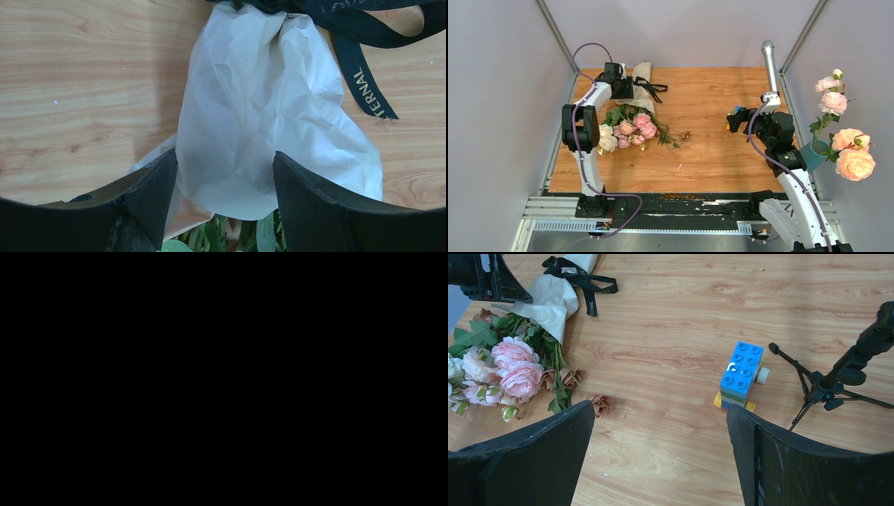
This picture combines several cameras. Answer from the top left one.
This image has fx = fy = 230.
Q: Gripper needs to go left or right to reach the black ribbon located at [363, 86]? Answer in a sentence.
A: Relative to the gripper, the black ribbon located at [363, 86] is on the right.
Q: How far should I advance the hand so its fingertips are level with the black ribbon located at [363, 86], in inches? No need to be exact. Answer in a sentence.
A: Projected onto the approach axis, the distance from the fingertips to the black ribbon located at [363, 86] comes to 3 inches.
